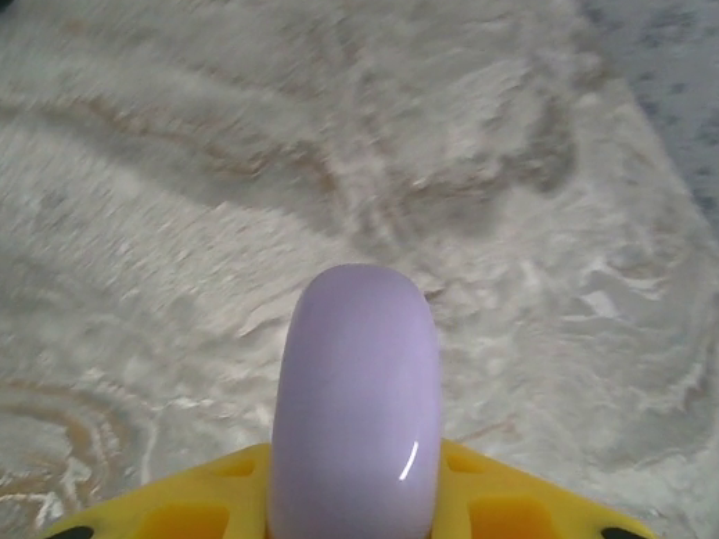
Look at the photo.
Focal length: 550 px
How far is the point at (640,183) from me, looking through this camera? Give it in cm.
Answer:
47
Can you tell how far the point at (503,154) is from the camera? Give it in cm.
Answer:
37
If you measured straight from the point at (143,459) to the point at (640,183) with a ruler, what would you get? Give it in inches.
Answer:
18
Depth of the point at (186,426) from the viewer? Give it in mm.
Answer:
194
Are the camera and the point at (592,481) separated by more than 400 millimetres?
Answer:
no
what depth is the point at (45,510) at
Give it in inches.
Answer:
6
